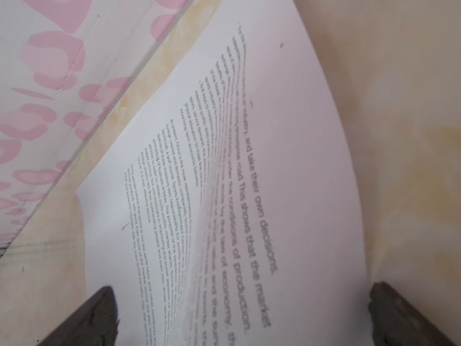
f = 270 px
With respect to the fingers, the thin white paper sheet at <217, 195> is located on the left.
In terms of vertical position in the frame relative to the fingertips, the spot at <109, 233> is further up.
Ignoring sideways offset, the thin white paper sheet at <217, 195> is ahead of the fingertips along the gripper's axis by 2.7 in.
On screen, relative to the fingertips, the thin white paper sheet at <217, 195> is higher.
